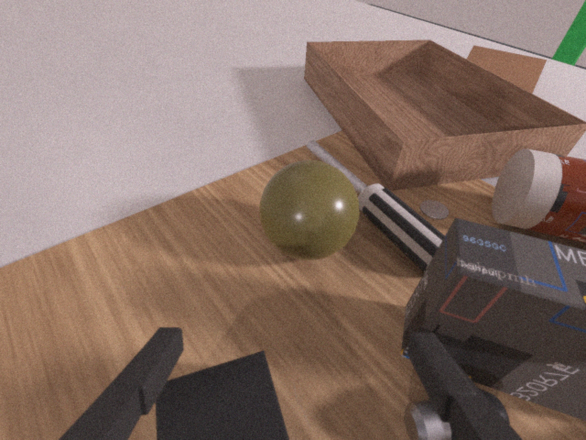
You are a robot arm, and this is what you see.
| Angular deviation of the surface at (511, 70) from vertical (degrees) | 64 |
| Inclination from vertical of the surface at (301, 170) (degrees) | 78 |
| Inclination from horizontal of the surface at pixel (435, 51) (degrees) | 90 |
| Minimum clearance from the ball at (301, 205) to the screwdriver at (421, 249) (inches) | 0.7 |
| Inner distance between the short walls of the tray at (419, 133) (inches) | 9.0 |
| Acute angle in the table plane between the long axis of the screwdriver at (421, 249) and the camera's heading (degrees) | 33 |
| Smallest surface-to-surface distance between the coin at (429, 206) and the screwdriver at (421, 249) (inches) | 1.0 |
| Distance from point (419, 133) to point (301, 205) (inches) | 8.4 |
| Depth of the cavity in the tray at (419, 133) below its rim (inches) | 1.6 |
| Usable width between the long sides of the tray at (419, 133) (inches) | 6.5 |
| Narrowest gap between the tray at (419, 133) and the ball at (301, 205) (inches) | 2.3 |
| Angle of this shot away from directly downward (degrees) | 46 |
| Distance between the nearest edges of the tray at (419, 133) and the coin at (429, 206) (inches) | 0.7 |
